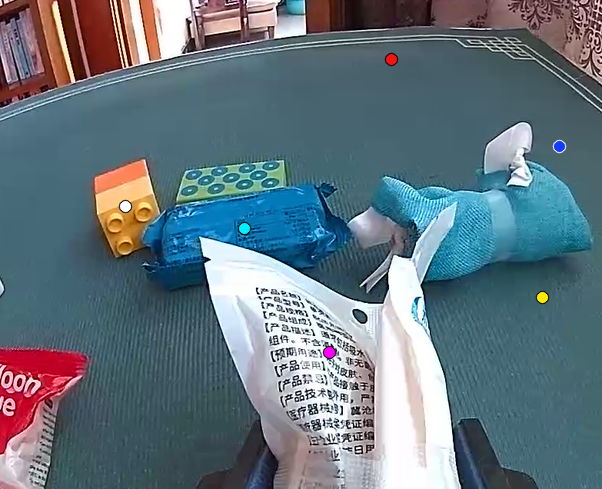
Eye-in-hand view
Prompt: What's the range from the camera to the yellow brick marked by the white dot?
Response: about 23.2 cm

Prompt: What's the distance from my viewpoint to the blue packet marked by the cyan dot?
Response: about 22.0 cm

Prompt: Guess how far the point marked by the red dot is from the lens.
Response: about 42.8 cm

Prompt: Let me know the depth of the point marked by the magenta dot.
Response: about 10.1 cm

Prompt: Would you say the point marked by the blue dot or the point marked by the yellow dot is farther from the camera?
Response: the point marked by the blue dot

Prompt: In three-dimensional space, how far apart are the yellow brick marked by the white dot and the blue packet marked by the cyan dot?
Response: about 6.6 cm

